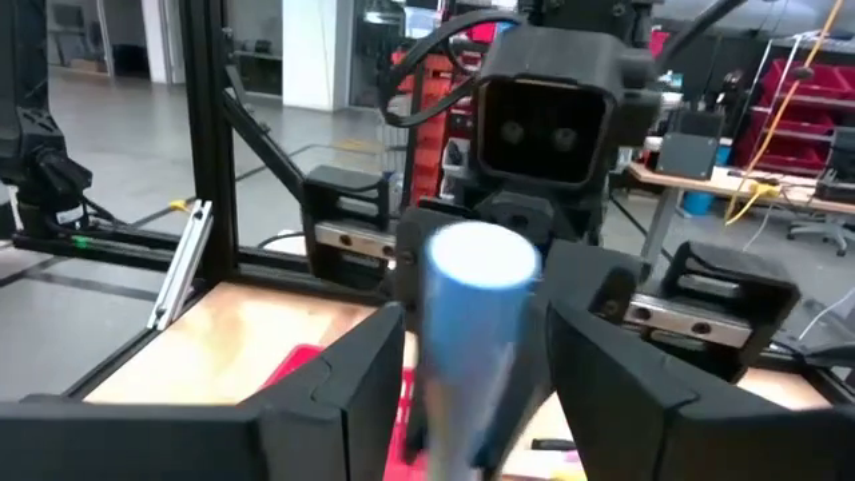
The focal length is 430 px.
Prompt: how far is the blue marker at (482,258) away from the gripper tips
Response: 3.2cm

